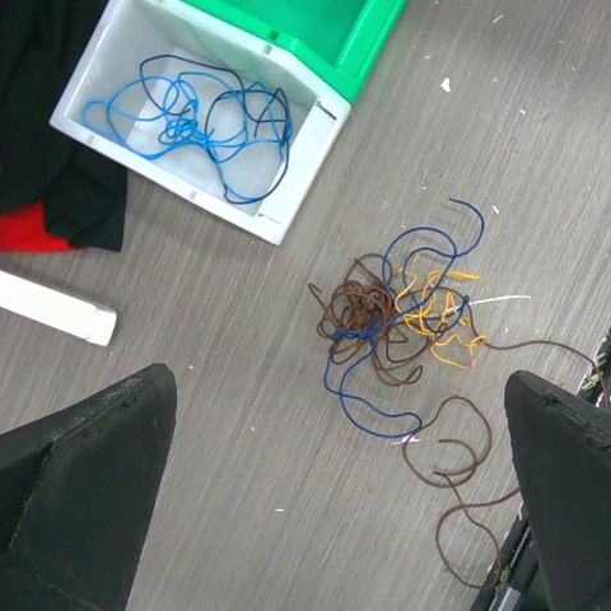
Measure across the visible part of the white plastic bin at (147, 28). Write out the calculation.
Physical size ≈ 18.5 cm
Edges: (86, 48), (318, 168)
Size in pixels = √((318 - 86)² + (168 - 48)²) = 261 px
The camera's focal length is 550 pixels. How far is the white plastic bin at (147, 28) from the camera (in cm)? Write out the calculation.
Distance = focal length · physical size / size in pixels = 550 · 18.5 / 261 = 39.0 cm
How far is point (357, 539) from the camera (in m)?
0.44
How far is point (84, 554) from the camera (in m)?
0.10
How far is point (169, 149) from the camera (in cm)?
45.3
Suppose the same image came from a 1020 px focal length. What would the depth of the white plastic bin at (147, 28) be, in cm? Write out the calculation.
Distance = focal length · physical size / size in pixels = 1020 · 18.5 / 261 = 72.3 cm
